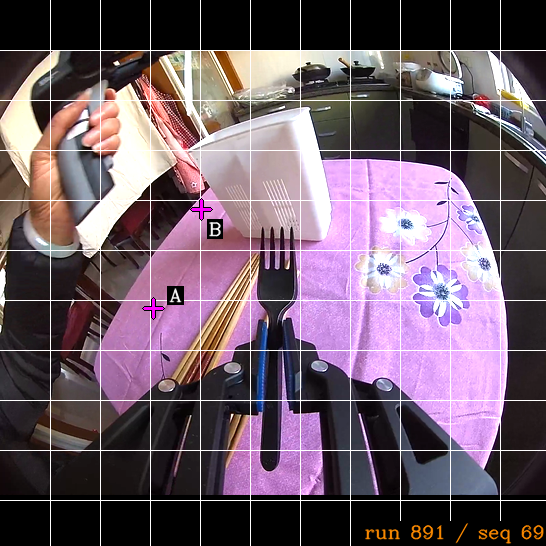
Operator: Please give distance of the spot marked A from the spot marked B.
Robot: 25.5 cm
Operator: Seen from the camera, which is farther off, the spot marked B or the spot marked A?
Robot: The spot marked B
